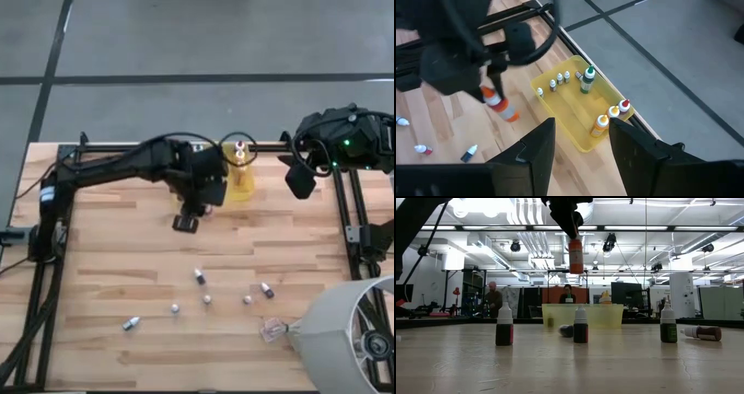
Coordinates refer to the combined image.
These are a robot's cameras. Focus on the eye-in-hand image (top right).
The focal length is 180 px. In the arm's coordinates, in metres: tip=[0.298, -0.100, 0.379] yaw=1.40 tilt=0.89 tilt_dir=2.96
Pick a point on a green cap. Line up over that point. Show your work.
Green cap: at (590, 69)
Going straight down, the gripper lands at: (571, 182)
Gap right in the image ≈ 0.052 m
Gap up in the image ≈ 0.273 m
Image right, in the arm's axes = (cos(yaw), sin(yaw)) = (cos(1.40), sin(1.40)) = (0.170, 0.985)
Image up, in the arm's axes = (-sin(yaw), cos(yaw)) = (-0.985, 0.170)
Move = gap right × image right + gap up × image up = 0.052 × (0.170, 0.985) + 0.273 × (-0.985, 0.170) = (-0.260, 0.098) m
New position = tip + move = (0.298, -0.100) + (-0.260, 0.098) = (0.038, -0.002) m
Length of the move = √((-0.260)² + 0.098²) = 0.278 m
Already lined up (within 0.02 m)? 0.278 ≥ 0.02, so no
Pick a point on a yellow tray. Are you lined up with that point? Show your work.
Yellow tray: at (578, 131)
Going straight down, the gripper lands at: (571, 182)
Gap right in the image ≈ 0.019 m
Gap up in the image ≈ 0.135 m
Image right, in the arm's axes = (cos(yaw), sin(yaw)) = (cos(1.40), sin(1.40)) = (0.170, 0.985)
Image up, in the arm's axes = (-sin(yaw), cos(yaw)) = (-0.985, 0.170)
Move = gap right × image right + gap up × image up = 0.019 × (0.170, 0.985) + 0.135 × (-0.985, 0.170) = (-0.130, 0.042) m
New position = tip + move = (0.298, -0.100) + (-0.130, 0.042) = (0.168, -0.058) m
Length of the move = √((-0.130)² + 0.042²) = 0.137 m
Lined up (within 0.02 m)? 0.137 ≥ 0.02, so no
